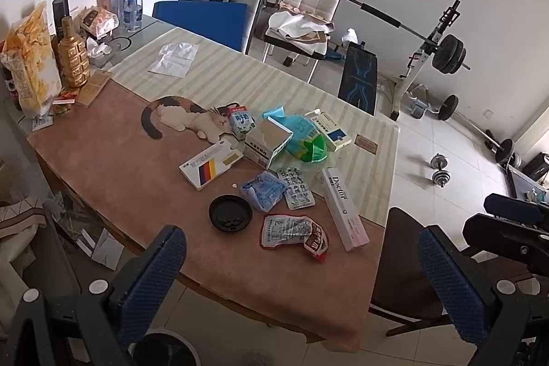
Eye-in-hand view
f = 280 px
<question>Point to a dark chair, then give the depth in mm. Answer in JSON.</question>
<answer>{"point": [409, 274], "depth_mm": 872}</answer>
<question>Check whether the camera can see a red-edged wrapper. Answer in JSON.</question>
<answer>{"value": true}</answer>
<question>Give the pixel coordinates of the black lid. Answer in JSON.</question>
<answer>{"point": [230, 213]}</answer>
